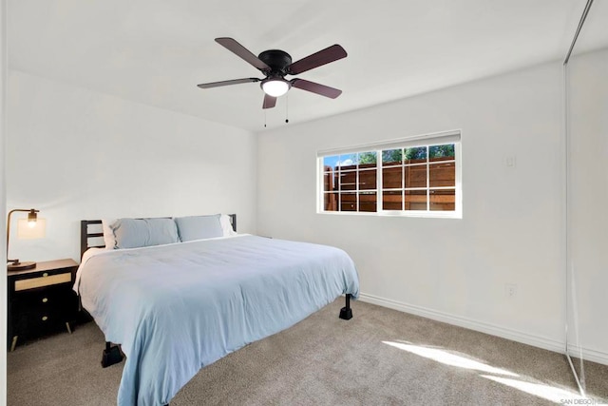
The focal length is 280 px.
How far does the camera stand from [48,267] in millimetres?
2521

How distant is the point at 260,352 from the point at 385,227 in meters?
1.96

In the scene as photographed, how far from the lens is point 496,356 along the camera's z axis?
7.39ft

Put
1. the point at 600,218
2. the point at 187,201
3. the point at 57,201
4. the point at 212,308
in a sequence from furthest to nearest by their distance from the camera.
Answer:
the point at 187,201, the point at 57,201, the point at 600,218, the point at 212,308

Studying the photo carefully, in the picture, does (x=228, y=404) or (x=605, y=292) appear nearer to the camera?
(x=228, y=404)

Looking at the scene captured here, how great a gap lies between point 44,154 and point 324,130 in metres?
3.17

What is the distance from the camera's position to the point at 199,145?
4.07 metres

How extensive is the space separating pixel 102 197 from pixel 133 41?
1852 millimetres

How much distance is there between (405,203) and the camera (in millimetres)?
3375

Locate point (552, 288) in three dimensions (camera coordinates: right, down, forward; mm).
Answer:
(2129, 733, 2373)

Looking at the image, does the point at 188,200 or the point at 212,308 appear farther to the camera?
the point at 188,200

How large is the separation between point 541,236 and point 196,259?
119 inches

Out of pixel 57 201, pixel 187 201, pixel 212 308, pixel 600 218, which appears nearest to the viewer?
pixel 212 308

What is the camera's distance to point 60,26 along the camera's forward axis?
6.31 ft

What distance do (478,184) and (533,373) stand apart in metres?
1.59

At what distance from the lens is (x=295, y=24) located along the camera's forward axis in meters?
1.88

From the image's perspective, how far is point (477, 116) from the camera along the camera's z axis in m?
2.73

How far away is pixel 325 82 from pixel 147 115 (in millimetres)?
2318

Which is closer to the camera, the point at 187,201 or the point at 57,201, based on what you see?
the point at 57,201

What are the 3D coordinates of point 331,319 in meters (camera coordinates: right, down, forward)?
(0.29, 1.23, 2.94)

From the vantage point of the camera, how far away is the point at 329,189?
4.12m

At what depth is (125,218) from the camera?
3.25 metres

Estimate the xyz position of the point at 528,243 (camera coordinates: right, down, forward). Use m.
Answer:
(2.01, 0.36, 2.47)
